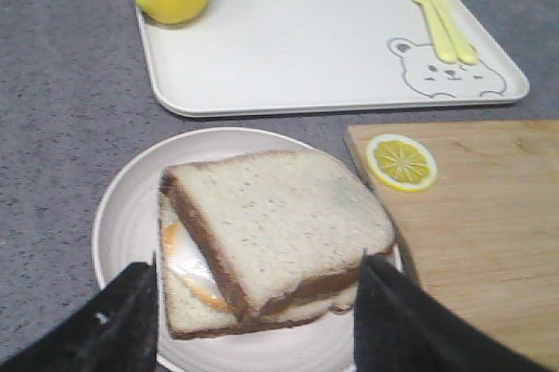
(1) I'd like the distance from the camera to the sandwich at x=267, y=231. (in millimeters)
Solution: Roughly 316 millimeters from the viewpoint.
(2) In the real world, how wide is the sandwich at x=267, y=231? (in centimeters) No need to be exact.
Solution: I'd put it at 15 centimeters.
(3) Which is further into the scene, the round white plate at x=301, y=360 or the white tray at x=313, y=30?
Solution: The white tray, by depth.
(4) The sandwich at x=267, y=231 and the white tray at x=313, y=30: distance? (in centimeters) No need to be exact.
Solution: Roughly 30 centimeters.
